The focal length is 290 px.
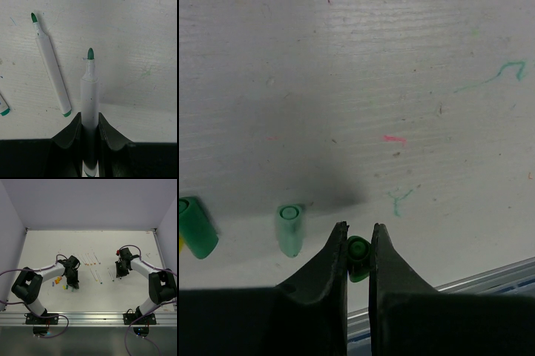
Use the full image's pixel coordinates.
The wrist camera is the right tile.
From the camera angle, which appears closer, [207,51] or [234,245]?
[207,51]

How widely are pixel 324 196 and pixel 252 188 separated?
0.113 feet

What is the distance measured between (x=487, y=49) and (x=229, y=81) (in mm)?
98

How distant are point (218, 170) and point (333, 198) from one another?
0.180 ft

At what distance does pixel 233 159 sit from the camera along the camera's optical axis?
12.1cm

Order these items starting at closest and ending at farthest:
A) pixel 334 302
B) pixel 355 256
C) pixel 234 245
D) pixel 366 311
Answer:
pixel 334 302, pixel 355 256, pixel 234 245, pixel 366 311

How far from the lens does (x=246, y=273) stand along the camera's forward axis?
7.11 inches

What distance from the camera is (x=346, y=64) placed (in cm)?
10.4

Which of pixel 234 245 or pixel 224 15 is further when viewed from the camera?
pixel 234 245

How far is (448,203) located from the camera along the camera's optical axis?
184mm

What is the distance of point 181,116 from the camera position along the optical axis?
0.342 ft

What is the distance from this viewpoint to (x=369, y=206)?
165mm

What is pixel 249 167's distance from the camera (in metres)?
0.13

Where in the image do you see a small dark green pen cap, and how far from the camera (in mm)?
(358, 255), 126 mm

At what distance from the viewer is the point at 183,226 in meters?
0.13

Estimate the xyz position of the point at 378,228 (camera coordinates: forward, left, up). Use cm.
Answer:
(13.5, -1.0, -2.4)

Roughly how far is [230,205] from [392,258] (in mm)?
83

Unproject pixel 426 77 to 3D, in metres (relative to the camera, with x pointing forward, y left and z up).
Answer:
(0.116, -0.028, 0.041)
